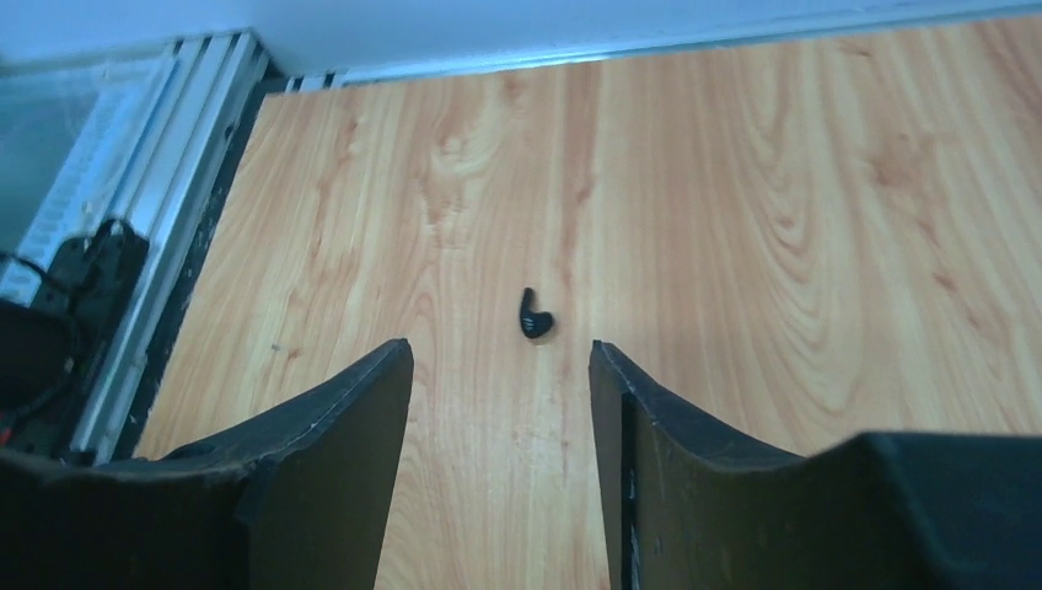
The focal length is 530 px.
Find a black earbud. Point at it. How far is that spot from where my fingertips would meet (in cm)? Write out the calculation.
Where the fingertips would meet: pixel (494, 356), depth ≈ 14.9 cm
Black earbud: pixel (537, 320), depth ≈ 28.9 cm
Ahead = object depth - fingertip depth = 28.9 - 14.9 = 14.0 cm
Right of the fingertips ≈ 1.8 cm
Down from the fingertips ≈ -0.3 cm
Distance = √(ahead² + right² + down²) = √(14.0² + 1.8² + (-0.3)²) = 14.1 cm
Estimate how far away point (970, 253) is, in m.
0.26
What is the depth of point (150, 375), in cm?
34.3
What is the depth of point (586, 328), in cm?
28.5
